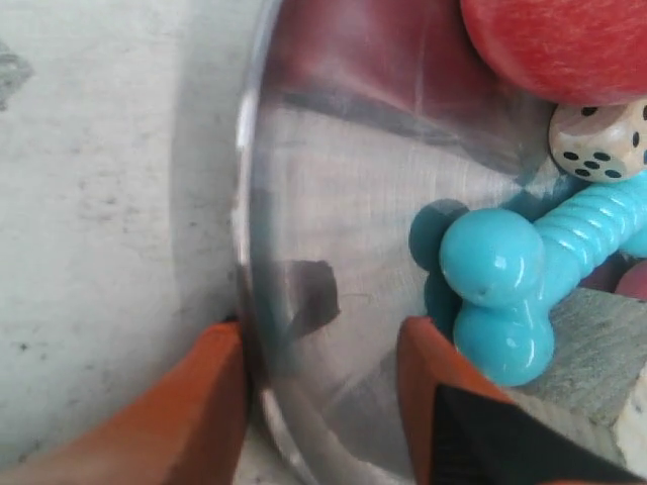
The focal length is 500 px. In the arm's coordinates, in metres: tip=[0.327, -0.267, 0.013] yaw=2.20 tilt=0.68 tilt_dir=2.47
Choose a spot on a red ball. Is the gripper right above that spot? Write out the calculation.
Red ball: pixel (569, 51)
Where the gripper would land: (312, 343)
Gap right in the image ≈ 0.060 m
Gap up in the image ≈ 0.072 m
Image right, in the arm's axes = (cos(yaw), sin(yaw)) = (cos(2.20), sin(2.20)) = (-0.589, 0.808)
Image up, in the arm's axes = (-sin(yaw), cos(yaw)) = (-0.808, -0.589)
Move = gap right × image right + gap up × image up = 0.060 × (-0.589, 0.808) + 0.072 × (-0.808, -0.589) = (-0.094, 0.006) m
New position = tip + move = (0.327, -0.267) + (-0.094, 0.006) = (0.233, -0.261) m
Distance to move = √((-0.094)² + 0.006²) = 0.094 m
Lined up (within 0.02 m)? 0.094 ≥ 0.02, so no
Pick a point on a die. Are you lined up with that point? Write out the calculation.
Die: pixel (598, 141)
Where the gripper would land: (312, 343)
Gap right in the image ≈ 0.108 m
Gap up in the image ≈ 0.049 m
Image right, in the arm's axes = (cos(yaw), sin(yaw)) = (cos(2.20), sin(2.20)) = (-0.589, 0.808)
Image up, in the arm's axes = (-sin(yaw), cos(yaw)) = (-0.808, -0.589)
Move = gap right × image right + gap up × image up = 0.108 × (-0.589, 0.808) + 0.049 × (-0.808, -0.589) = (-0.103, 0.058) m
New position = tip + move = (0.327, -0.267) + (-0.103, 0.058) = (0.224, -0.209) m
Distance to move = √((-0.103)² + 0.058²) = 0.118 m
Lined up (within 0.02 m)? 0.118 ≥ 0.02, so no
